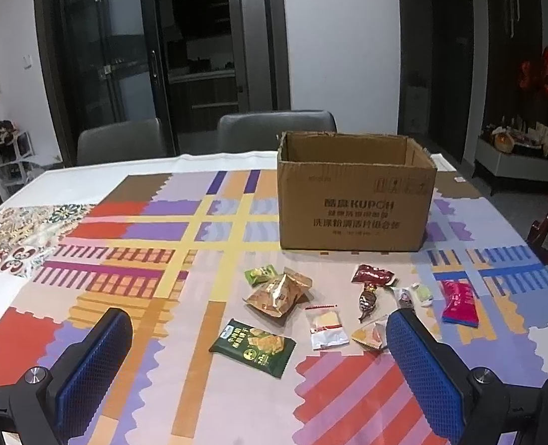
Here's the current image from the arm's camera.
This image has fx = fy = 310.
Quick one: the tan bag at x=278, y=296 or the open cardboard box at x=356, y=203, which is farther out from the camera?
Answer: the open cardboard box
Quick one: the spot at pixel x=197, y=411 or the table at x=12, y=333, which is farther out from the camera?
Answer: the table at x=12, y=333
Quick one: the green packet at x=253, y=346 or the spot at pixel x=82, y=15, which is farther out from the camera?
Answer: the spot at pixel x=82, y=15
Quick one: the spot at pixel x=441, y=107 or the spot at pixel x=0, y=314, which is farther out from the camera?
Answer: the spot at pixel x=441, y=107
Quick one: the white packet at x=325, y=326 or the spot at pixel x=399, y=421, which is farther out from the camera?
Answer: the white packet at x=325, y=326
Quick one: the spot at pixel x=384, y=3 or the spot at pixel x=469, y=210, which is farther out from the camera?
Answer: the spot at pixel x=384, y=3
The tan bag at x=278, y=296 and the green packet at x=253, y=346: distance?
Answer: 7.0 cm
